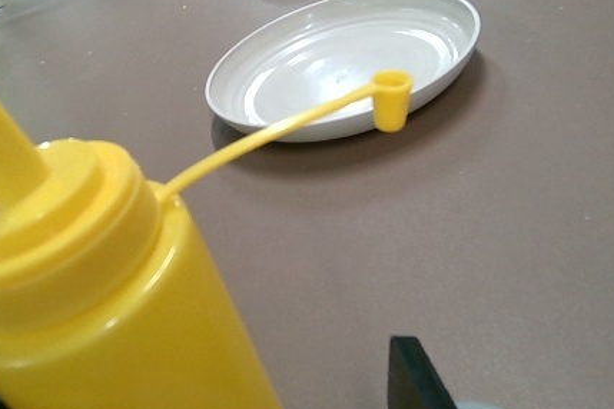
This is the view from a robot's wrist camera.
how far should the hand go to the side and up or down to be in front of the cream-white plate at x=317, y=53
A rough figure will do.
Right by 53 mm, up by 100 mm.
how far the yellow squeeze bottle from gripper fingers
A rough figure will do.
87 mm.
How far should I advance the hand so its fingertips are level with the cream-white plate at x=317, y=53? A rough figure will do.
299 mm.
